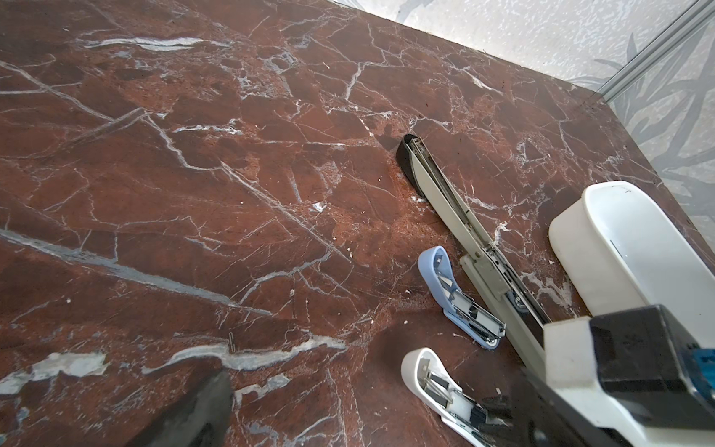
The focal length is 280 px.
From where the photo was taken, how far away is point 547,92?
1.858ft

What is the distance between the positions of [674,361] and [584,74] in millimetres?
819

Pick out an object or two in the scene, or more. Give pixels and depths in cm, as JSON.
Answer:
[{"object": "long grey stapler", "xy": [460, 216], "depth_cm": 28.7}]

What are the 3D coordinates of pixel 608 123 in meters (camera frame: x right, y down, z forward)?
(0.562, -0.208, 0.605)

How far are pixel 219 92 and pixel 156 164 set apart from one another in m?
0.098

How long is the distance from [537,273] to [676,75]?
685 mm

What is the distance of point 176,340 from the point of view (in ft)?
0.614

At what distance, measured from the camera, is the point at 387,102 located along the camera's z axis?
373 mm

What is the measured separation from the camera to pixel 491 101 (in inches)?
18.54

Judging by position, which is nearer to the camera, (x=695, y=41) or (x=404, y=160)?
(x=404, y=160)

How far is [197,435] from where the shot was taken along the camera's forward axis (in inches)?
3.16

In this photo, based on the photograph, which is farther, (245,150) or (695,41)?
(695,41)

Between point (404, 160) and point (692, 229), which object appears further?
point (692, 229)

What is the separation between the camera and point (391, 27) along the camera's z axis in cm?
47.1

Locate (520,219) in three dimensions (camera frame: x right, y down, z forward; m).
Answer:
(0.209, -0.005, 0.353)

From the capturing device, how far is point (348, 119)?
335mm

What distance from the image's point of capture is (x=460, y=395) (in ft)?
0.682

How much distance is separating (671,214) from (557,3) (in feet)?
1.431
